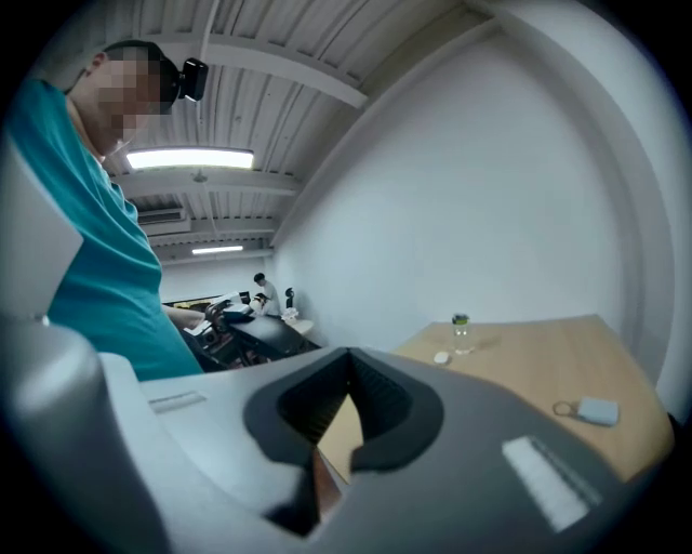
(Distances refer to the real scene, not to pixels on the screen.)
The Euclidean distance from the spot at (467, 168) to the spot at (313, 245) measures 189.3 centimeters.
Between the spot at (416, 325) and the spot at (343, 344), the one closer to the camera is the spot at (416, 325).
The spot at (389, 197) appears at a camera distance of 110.4 centimeters.
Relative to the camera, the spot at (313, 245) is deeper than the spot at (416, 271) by 115.4 centimeters.
